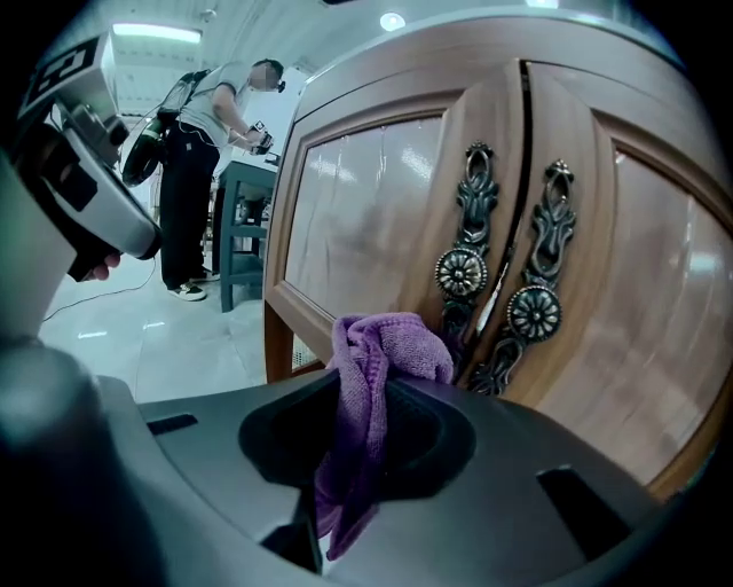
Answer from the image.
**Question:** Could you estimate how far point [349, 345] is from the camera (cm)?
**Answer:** 10.6

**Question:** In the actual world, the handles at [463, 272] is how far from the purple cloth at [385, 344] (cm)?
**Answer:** 6.0

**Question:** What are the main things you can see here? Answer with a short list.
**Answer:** Wooden cabinet, ornate handles, cloth, gripper, standing person, table

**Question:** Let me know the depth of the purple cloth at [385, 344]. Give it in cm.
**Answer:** 10.0

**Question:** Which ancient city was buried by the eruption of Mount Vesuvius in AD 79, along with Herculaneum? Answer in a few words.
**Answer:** Pompeii

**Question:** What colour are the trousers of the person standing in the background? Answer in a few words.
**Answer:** Black

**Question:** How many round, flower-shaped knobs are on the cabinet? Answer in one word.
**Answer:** Two

